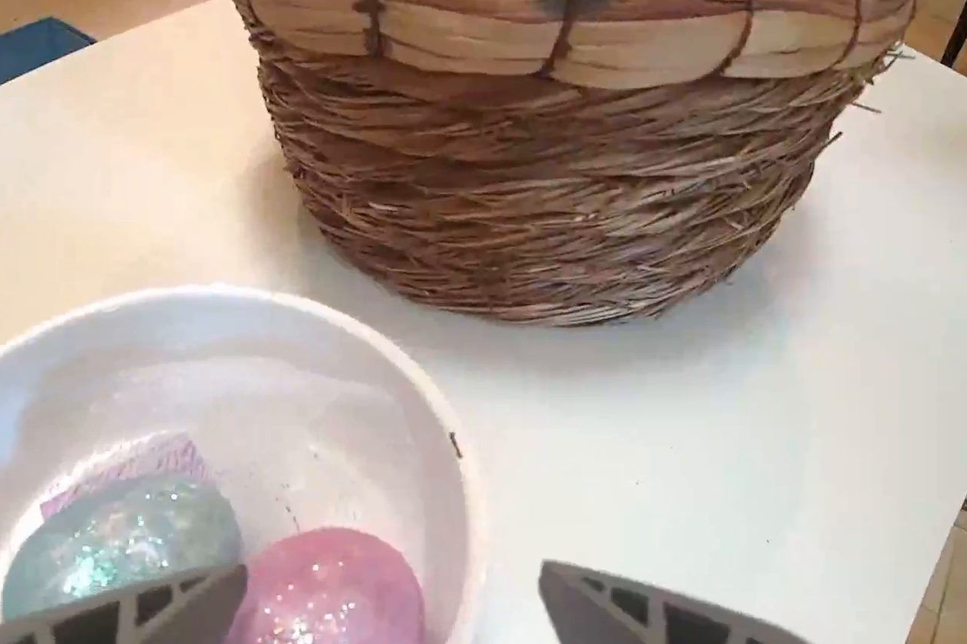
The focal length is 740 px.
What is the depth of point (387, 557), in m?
0.148
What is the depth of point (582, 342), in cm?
25.7
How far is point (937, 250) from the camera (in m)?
0.296
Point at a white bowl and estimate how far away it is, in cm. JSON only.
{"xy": [314, 424], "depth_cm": 19.9}
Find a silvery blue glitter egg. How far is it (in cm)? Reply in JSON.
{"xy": [125, 534], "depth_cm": 14.6}
